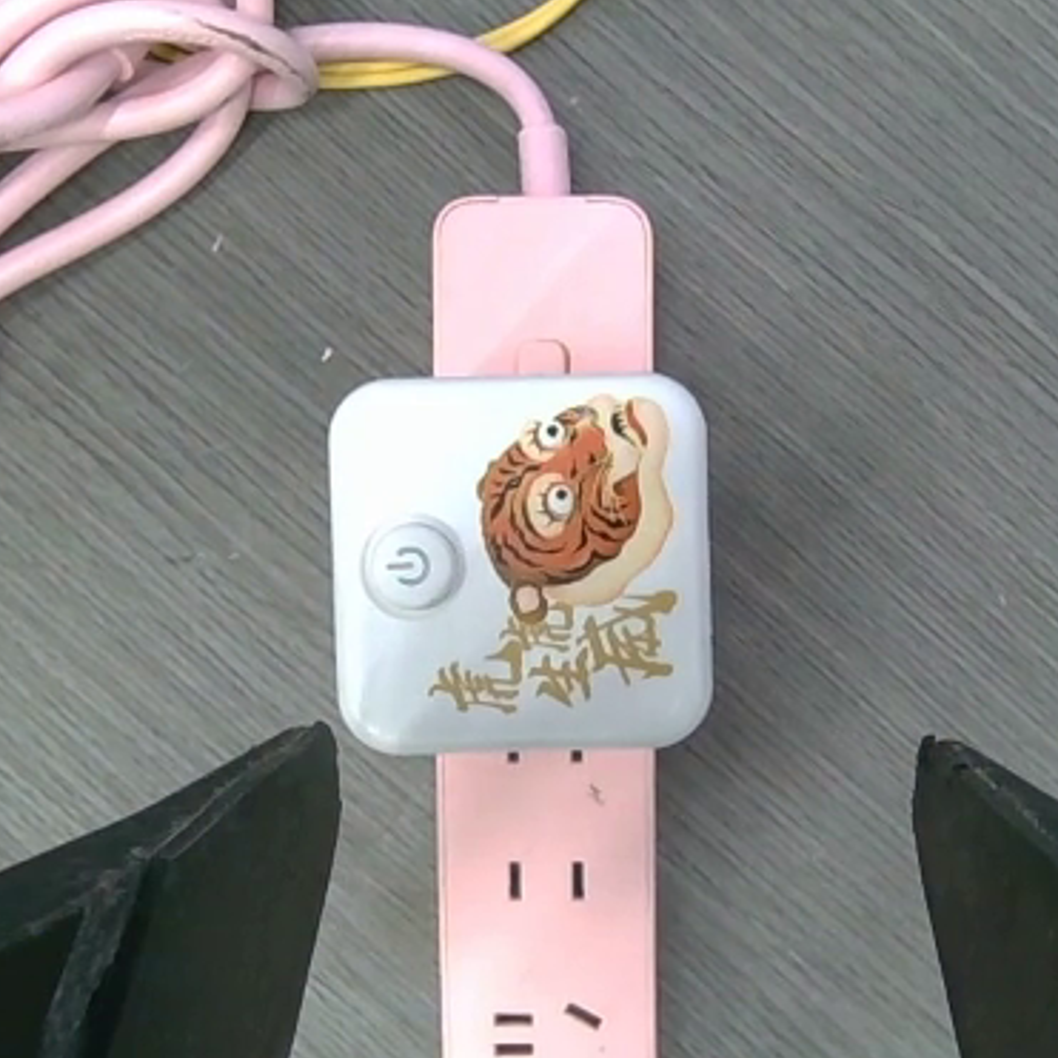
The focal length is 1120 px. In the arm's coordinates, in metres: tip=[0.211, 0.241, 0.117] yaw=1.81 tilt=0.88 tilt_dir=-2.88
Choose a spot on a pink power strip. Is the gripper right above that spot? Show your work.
Pink power strip: pixel (546, 834)
Going straight down, the gripper lands at: (626, 753)
Gap right in the picture: about -0.017 m
Gap up in the picture: about -0.024 m
Picture right, in the arm's axes = (cos(yaw), sin(yaw)) = (cos(1.81), sin(1.81)) = (-0.237, 0.972)
Picture up, in the arm's axes = (-sin(yaw), cos(yaw)) = (-0.972, -0.237)
Move = gap right * picture right + gap up * picture up = -0.017 * (-0.237, 0.972) + (-0.024) * (-0.972, -0.237) = (0.027, -0.011) m
Target = tip + move = (0.211, 0.241) + (0.027, -0.011) = (0.238, 0.230) m
Distance to move = sqrt(0.027^2 + (-0.011)^2) = 0.029 m
Lined up (within 0.02 m)? 0.029 >= 0.02, so no
